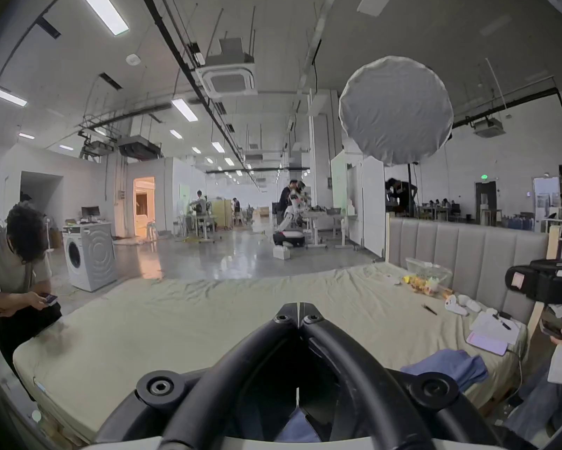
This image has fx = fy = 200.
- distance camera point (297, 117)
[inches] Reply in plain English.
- From the viewpoint of this photo, point (297, 117) is 278.8 in away.
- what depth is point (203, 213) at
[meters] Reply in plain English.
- Looking through the camera, point (203, 213) is about 6.295 m away.
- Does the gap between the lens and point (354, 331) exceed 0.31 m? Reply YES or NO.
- YES
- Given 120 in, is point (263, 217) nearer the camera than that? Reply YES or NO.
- NO
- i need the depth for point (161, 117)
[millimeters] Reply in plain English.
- The range from the camera to point (161, 117) is 6163 mm.
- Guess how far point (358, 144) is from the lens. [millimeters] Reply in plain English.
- The depth of point (358, 144) is 1412 mm.
